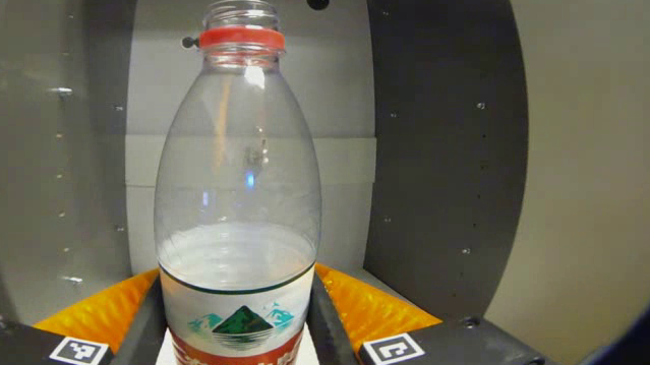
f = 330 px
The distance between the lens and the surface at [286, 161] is 102 millimetres.
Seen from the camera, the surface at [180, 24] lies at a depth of 340 millimetres.
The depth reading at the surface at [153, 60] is 342 millimetres.
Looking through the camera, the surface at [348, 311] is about 114 millimetres away.
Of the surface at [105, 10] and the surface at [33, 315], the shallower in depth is the surface at [33, 315].
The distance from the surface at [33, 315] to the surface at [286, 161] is 179 millimetres.
